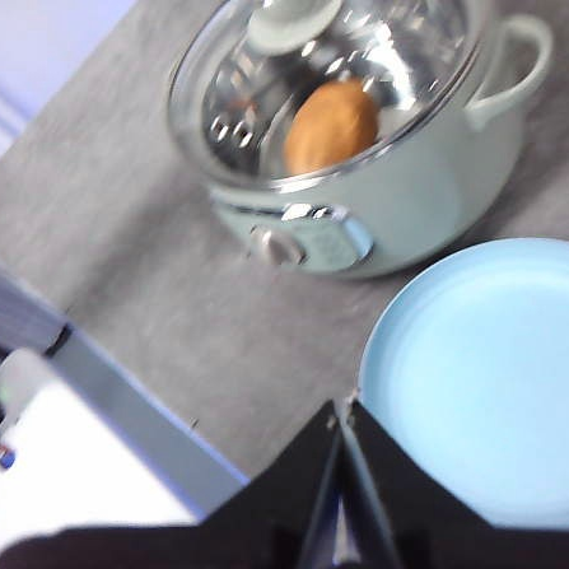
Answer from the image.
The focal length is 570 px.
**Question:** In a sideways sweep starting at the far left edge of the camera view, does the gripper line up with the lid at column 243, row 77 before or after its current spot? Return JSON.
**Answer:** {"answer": "before"}

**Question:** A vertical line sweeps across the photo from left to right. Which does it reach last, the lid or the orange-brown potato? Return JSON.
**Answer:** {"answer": "the orange-brown potato"}

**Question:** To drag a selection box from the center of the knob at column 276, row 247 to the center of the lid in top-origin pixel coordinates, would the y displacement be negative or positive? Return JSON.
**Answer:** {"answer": "negative"}

